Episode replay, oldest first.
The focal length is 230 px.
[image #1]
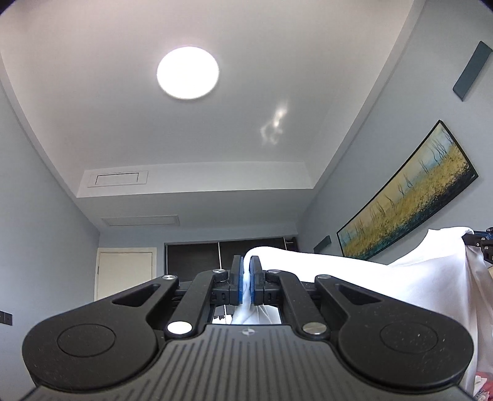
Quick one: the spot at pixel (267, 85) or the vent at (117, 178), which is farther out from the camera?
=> the vent at (117, 178)
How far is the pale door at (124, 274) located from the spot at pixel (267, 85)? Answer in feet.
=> 8.6 ft
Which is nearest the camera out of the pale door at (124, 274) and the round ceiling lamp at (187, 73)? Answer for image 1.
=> the round ceiling lamp
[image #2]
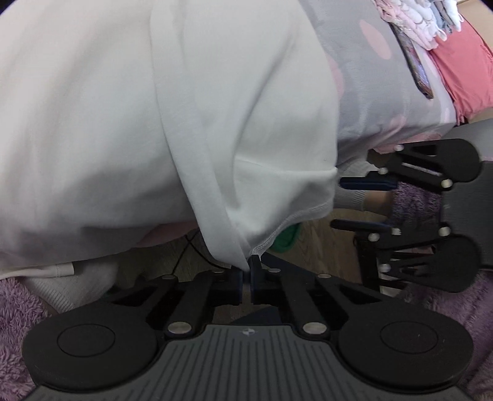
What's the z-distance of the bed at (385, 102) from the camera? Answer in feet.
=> 0.7 ft
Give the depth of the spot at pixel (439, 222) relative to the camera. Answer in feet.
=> 0.5 ft
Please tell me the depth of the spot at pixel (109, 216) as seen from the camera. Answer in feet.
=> 0.4 ft
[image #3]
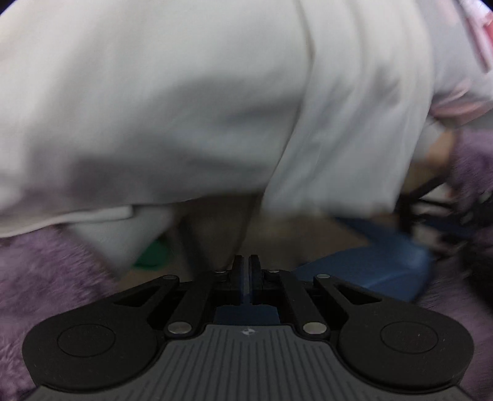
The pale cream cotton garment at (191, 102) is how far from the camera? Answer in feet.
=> 0.3 ft
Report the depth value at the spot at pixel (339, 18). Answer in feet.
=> 0.3 ft
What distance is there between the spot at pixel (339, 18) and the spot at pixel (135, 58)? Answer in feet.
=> 0.3 ft
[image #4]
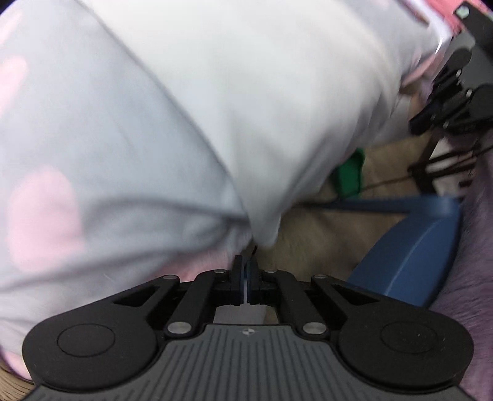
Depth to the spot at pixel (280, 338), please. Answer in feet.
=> 0.2 ft
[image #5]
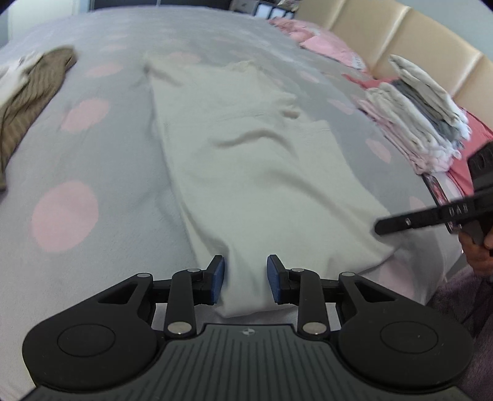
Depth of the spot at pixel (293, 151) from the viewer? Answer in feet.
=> 0.8 ft
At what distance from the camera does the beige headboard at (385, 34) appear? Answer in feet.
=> 2.6 ft
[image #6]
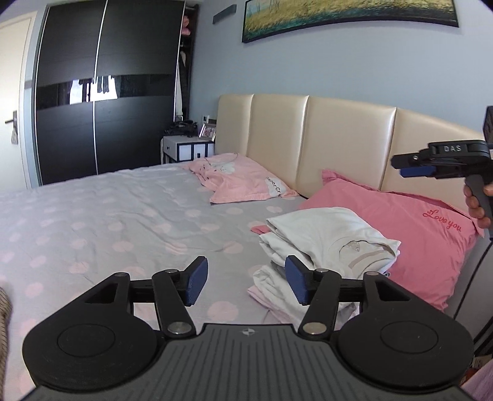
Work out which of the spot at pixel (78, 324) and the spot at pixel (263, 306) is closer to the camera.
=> the spot at pixel (78, 324)
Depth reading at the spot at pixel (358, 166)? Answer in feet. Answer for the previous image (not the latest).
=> 1.1 ft
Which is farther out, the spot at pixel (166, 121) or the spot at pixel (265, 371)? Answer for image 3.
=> the spot at pixel (166, 121)
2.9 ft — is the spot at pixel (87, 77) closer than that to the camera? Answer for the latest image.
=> no
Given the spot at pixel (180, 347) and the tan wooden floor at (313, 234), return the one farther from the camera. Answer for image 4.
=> the tan wooden floor at (313, 234)
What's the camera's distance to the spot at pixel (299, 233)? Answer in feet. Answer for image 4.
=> 3.0 ft
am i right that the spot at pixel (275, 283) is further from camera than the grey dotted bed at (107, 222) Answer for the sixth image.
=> no
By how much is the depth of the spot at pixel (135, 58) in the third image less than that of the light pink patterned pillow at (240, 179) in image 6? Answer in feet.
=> 3.6 ft
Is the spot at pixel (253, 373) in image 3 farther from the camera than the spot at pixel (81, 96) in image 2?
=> no
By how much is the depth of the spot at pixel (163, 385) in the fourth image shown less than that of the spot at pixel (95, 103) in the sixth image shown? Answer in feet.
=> 5.6 ft
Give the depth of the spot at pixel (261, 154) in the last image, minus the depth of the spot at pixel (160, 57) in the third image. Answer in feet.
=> 4.3 ft
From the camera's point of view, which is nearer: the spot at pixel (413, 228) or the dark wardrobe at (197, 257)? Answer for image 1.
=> the spot at pixel (413, 228)
